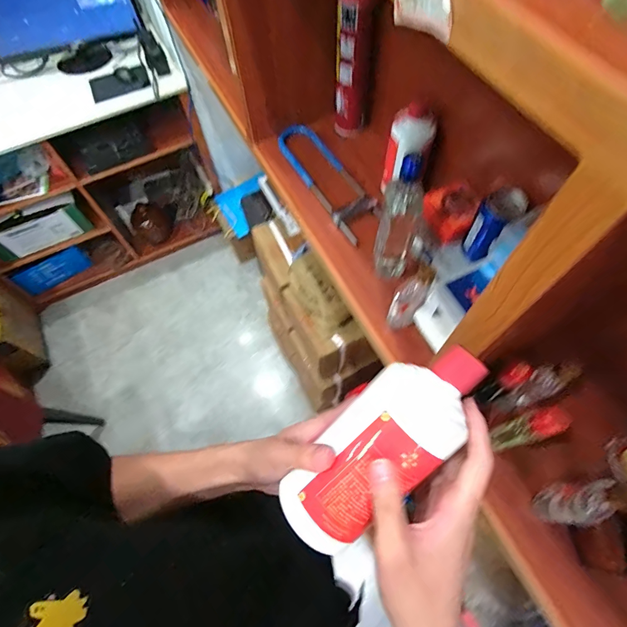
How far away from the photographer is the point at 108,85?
134.1 centimetres

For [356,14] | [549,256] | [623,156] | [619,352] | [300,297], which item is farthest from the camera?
[300,297]

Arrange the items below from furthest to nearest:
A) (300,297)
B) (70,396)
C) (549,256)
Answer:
(70,396) > (300,297) > (549,256)

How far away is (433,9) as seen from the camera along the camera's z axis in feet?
0.761

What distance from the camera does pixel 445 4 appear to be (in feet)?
0.729

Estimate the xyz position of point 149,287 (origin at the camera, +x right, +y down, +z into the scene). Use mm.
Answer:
(-818, -129, 1906)

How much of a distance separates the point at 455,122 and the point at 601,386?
1.721 ft

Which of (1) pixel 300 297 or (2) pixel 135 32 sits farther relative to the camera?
(2) pixel 135 32

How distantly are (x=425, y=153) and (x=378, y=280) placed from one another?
22.9cm

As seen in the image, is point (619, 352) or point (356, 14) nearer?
point (619, 352)

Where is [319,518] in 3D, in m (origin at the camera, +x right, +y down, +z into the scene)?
(0.004, 0.153, 0.285)

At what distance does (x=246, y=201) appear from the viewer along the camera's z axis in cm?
147.3

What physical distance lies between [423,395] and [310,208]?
567mm

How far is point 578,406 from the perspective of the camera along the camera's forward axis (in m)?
0.582

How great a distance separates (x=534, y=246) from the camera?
0.802ft

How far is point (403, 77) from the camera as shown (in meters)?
0.735

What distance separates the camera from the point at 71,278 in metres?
1.830

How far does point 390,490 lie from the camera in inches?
9.78

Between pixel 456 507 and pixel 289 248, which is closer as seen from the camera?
pixel 456 507

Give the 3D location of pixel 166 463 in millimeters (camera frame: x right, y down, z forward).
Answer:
(-151, 155, 394)

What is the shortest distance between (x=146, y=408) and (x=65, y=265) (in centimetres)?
76.3

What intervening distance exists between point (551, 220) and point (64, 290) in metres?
2.083

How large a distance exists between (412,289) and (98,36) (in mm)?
1505
